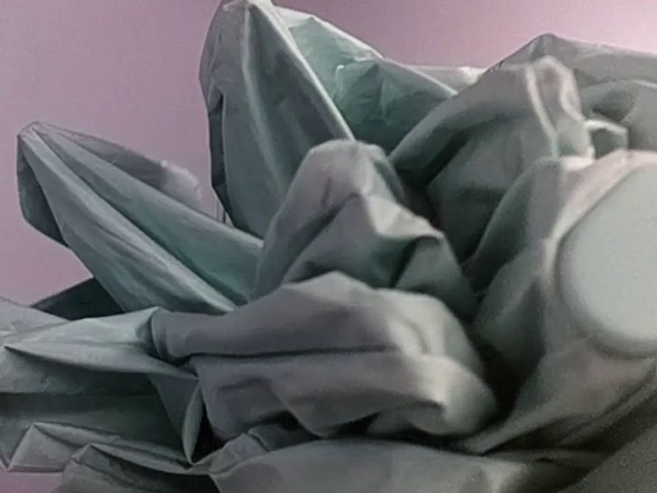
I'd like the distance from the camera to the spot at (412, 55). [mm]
735 millimeters.

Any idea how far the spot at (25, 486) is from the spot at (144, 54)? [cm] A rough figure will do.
68 centimeters.

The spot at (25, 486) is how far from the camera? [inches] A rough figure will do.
19 inches.

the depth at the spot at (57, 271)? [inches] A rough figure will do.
22 inches.

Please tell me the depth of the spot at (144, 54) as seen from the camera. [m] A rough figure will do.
0.67 meters.

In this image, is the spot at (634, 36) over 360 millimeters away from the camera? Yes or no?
Yes.

